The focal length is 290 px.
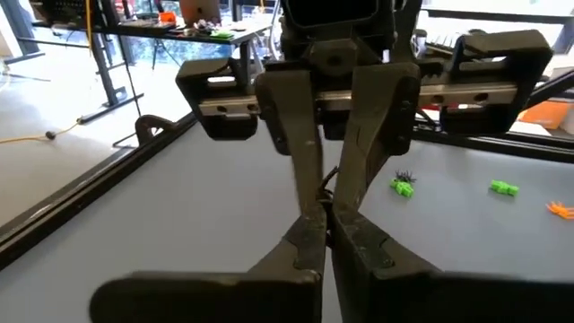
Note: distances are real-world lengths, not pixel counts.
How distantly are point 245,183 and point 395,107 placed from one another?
0.313 m

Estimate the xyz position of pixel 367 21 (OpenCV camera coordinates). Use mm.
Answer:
(39, -72, 146)

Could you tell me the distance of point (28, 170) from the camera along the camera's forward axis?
1.799 m

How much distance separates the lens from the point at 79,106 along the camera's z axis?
2.611m

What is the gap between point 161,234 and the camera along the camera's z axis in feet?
1.104

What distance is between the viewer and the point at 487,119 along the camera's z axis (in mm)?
162

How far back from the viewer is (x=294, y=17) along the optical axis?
5.85 inches

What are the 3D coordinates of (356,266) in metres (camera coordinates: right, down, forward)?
(0.015, 0.023, 0.066)

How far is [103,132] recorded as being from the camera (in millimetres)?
2229

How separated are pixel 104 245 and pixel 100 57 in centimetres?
257.0

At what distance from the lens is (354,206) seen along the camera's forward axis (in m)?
0.118

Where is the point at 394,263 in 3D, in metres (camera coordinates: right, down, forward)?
(0.022, 0.021, 0.060)

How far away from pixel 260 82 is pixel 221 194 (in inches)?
10.77

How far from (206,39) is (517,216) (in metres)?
1.766

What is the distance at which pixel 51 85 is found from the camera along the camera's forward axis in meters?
3.011

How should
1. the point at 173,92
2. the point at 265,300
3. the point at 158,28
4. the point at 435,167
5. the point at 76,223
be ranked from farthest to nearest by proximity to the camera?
the point at 173,92, the point at 158,28, the point at 435,167, the point at 76,223, the point at 265,300

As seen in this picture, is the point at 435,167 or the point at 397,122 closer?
the point at 397,122

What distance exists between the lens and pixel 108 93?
8.371 feet

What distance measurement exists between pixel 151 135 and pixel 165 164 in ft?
0.359

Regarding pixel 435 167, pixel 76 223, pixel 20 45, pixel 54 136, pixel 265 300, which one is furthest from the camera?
pixel 20 45

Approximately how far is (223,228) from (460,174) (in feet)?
1.238

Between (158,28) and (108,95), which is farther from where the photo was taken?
(108,95)
